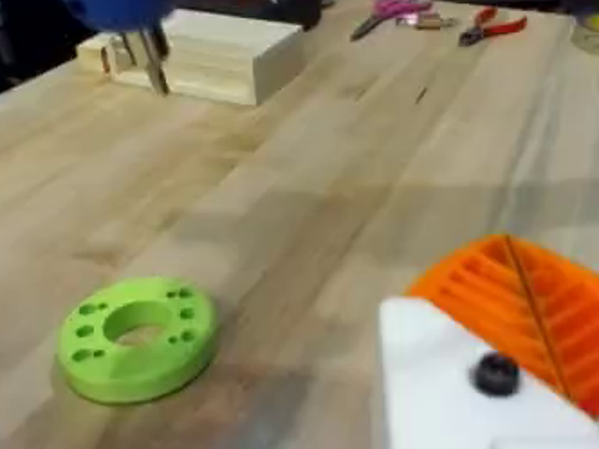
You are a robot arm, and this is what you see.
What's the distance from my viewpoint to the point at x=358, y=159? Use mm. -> 576 millimetres.
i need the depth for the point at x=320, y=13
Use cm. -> 88.3 centimetres from the camera.
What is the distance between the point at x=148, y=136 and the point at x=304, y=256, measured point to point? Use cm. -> ~24.4 centimetres
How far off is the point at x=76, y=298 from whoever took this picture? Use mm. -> 442 millimetres from the camera.
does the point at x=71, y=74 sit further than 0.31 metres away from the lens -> Yes
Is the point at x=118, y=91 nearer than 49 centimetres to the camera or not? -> No
